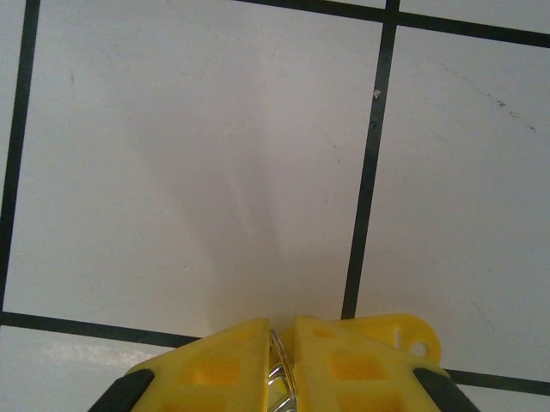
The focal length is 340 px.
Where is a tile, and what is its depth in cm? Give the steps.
Location: (457, 257)
Opposite edges: (450, 368), (494, 42)
Apparent span = √((494 − 450)² + (368 − 42)²) = 329 px
True span ≈ 9.5 cm
Distance from the camera = focal length × true span ÷ apparent span = 340 × 9.5 ÷ 329 = 9.8 cm
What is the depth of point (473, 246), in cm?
9.7
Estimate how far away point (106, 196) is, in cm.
9.5
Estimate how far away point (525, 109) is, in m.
0.097
